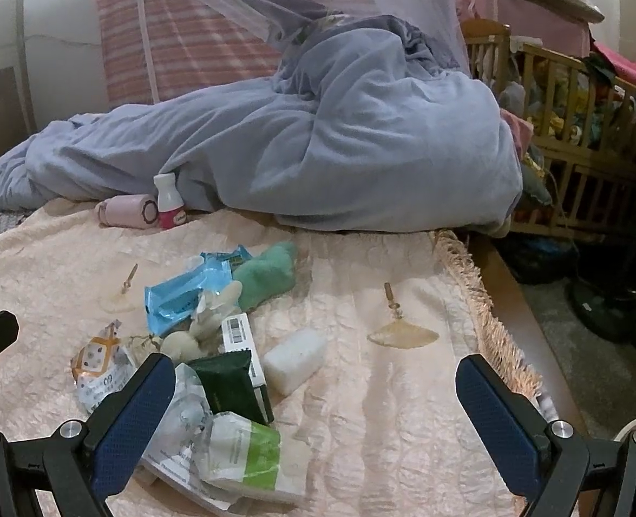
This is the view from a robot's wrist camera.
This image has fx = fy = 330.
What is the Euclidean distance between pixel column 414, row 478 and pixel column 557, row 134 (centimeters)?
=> 106.3 centimeters
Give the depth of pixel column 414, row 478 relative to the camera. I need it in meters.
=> 0.203 meters
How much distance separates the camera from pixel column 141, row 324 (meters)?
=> 0.384 meters
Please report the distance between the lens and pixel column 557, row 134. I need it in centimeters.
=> 80.2 centimeters
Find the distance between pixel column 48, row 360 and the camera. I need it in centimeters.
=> 31.5 centimeters
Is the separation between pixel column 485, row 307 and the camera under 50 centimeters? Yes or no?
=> yes
